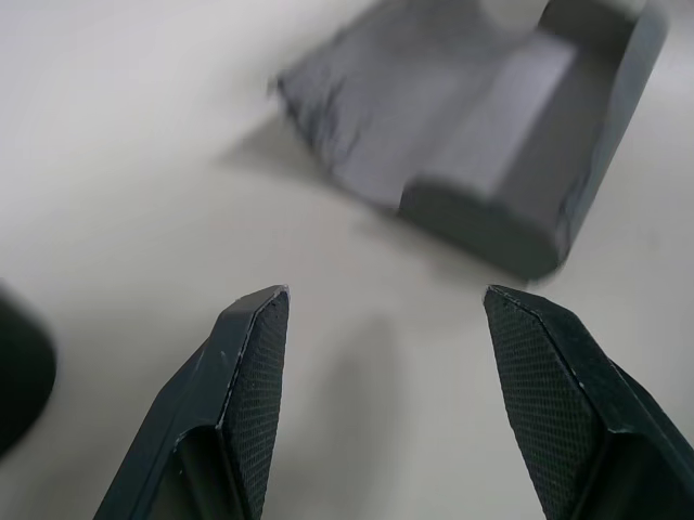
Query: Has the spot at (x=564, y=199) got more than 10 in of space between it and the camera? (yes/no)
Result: No
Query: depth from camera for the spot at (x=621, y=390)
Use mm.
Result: Roughly 62 mm from the viewpoint.
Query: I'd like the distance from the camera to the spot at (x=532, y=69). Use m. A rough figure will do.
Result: I'd say 0.21 m.
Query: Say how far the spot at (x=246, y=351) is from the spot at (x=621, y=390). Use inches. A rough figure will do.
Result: 2 in
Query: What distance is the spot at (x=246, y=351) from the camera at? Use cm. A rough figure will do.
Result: Estimated at 7 cm.
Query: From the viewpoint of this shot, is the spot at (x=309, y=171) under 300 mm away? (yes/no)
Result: Yes
